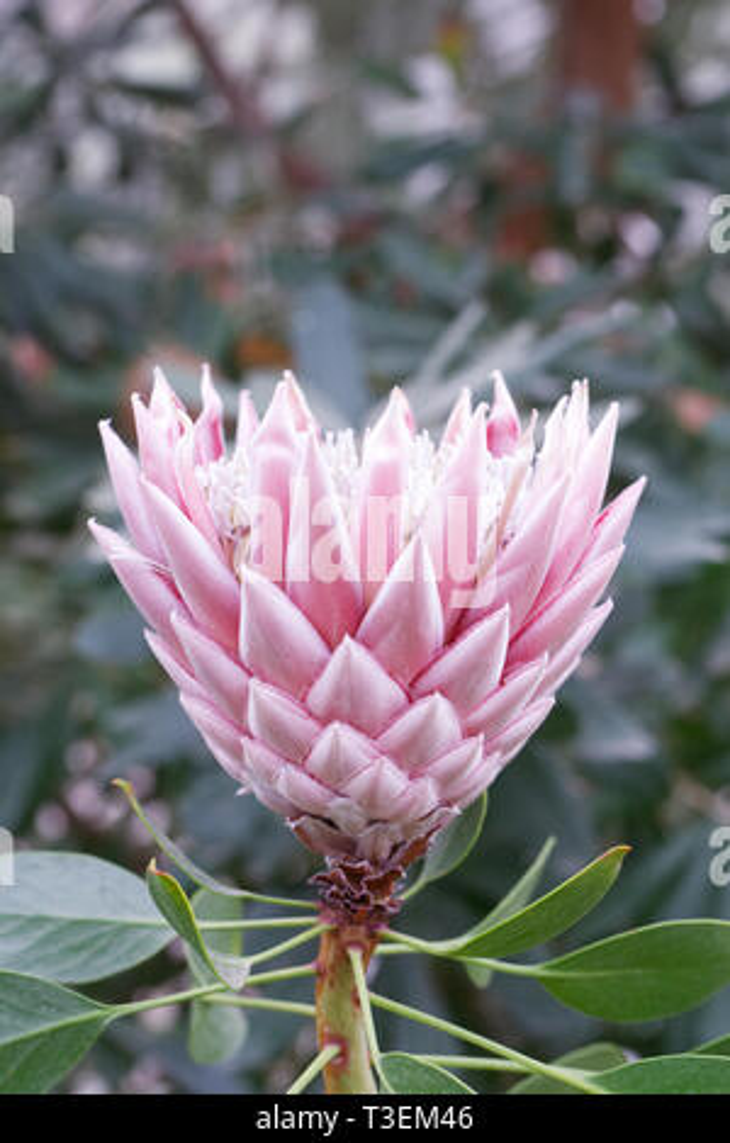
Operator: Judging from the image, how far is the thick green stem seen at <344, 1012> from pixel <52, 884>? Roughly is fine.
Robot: Close to 4 inches.
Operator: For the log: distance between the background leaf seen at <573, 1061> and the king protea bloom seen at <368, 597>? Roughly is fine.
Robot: I get 7 inches.
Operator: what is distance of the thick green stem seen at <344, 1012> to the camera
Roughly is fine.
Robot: Roughly 21 inches.
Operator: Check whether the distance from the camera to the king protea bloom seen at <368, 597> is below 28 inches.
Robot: Yes
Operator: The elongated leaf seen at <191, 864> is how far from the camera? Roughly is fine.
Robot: 21 inches or so.
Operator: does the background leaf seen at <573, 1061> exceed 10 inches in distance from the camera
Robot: Yes
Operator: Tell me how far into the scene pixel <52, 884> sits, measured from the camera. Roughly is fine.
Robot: Around 22 inches.
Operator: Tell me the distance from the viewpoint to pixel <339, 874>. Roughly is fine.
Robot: It's 21 inches away.
